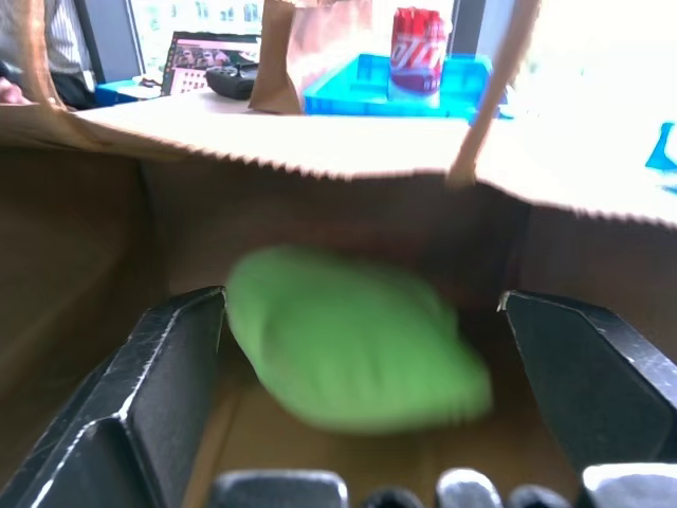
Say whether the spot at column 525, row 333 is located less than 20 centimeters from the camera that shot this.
Yes
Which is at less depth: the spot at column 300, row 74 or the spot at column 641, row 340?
The spot at column 641, row 340
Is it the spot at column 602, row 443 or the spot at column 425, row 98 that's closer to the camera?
The spot at column 602, row 443
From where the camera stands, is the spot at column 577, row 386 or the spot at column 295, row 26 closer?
The spot at column 577, row 386
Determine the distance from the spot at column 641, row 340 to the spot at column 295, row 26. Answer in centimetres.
58.4 centimeters
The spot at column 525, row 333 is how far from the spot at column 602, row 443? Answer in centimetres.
3.0 centimeters
